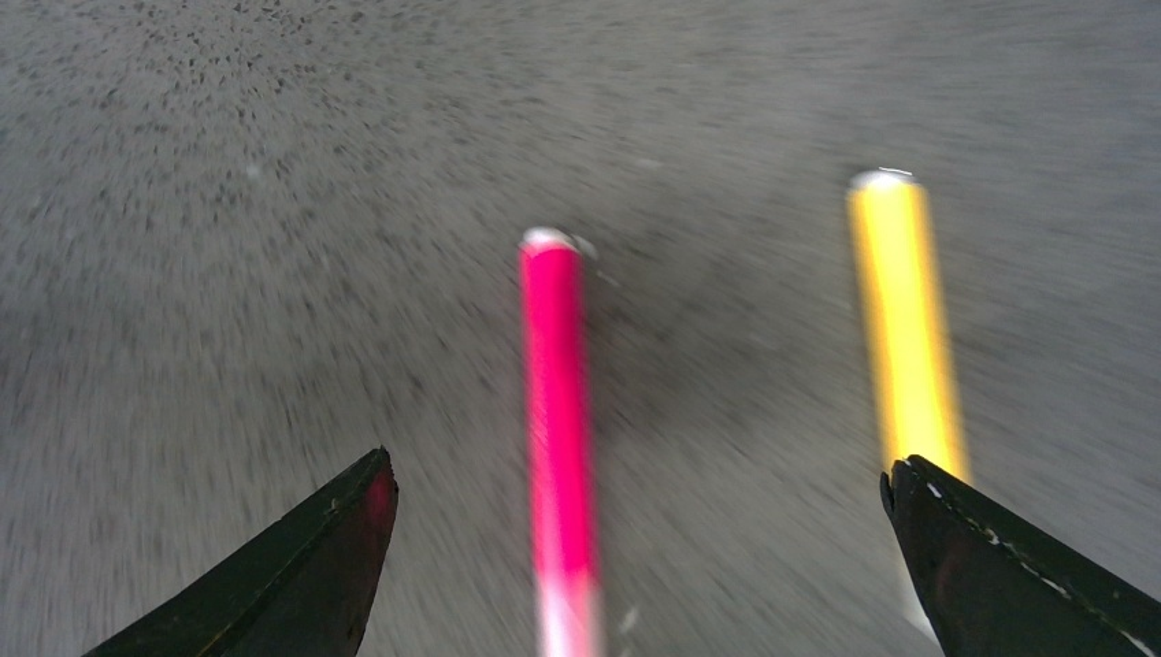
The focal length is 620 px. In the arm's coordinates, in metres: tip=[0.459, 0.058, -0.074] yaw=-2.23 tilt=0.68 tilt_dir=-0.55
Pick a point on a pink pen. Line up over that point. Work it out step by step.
Pink pen: at (549, 256)
Spot straight below the gripper: (629, 432)
Gap right in the image ≈ -0.022 m
Gap up in the image ≈ 0.056 m
Image right, in the arm's axes = (cos(yaw), sin(yaw)) = (cos(-2.23), sin(-2.23)) = (-0.612, -0.790)
Image up, in the arm's axes = (-sin(yaw), cos(yaw)) = (0.790, -0.612)
Move = gap right × image right + gap up × image up = -0.022 × (-0.612, -0.790) + 0.056 × (0.790, -0.612) = (0.058, -0.017) m
Target = tip + move = (0.459, 0.058) + (0.058, -0.017) = (0.517, 0.041) m
Distance to move = √(0.058² + (-0.017)²) = 0.060 m
Lined up already (within 0.02 m)? 0.060 ≥ 0.02, so no
